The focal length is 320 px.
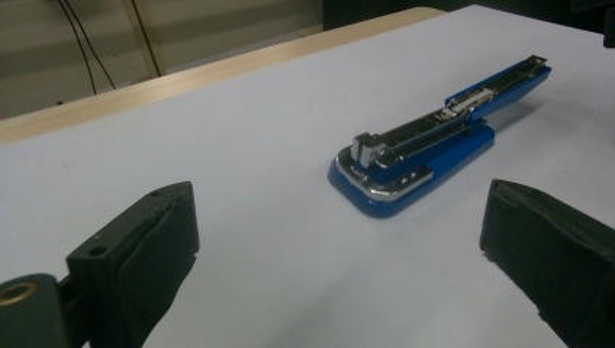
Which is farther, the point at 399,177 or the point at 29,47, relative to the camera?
the point at 29,47

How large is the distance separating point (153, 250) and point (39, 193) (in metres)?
0.209

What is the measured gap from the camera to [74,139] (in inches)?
10.21

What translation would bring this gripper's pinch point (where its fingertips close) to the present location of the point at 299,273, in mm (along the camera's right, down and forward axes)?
(-14, 46, 56)

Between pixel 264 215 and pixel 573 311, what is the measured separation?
0.156 m

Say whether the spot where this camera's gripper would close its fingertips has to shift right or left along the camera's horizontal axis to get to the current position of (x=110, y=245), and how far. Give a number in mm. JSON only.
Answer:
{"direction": "left", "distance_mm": 48}

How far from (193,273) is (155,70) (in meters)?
1.371

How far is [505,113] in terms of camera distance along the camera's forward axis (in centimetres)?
28.0

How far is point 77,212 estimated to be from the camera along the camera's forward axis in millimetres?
203

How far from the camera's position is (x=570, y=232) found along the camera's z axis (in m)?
0.067

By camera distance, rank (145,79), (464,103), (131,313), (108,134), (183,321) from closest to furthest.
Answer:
(131,313)
(183,321)
(464,103)
(108,134)
(145,79)

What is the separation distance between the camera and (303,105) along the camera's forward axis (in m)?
0.295

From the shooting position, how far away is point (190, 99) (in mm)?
306

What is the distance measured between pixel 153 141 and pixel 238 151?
74 millimetres

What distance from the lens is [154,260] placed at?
0.232 feet

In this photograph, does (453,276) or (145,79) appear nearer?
(453,276)

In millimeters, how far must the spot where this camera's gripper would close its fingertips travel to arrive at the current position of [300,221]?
85

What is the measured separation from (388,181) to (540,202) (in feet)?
0.387

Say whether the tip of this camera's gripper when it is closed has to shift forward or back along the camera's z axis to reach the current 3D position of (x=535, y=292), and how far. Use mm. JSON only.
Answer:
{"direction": "back", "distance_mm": 37}

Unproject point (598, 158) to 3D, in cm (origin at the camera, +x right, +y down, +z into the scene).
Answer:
(21.8, -1.2, 23.4)

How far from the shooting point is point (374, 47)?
39.4 centimetres

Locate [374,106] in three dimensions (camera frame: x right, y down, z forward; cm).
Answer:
(6.2, -6.3, 29.2)

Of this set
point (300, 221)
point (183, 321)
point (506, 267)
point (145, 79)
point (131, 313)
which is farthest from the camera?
point (145, 79)

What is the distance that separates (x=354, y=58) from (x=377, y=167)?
217mm

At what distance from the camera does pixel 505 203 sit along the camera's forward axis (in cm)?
8.4

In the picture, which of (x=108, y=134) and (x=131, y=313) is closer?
(x=131, y=313)

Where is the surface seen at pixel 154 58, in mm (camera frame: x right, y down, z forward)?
(-631, -476, 1289)
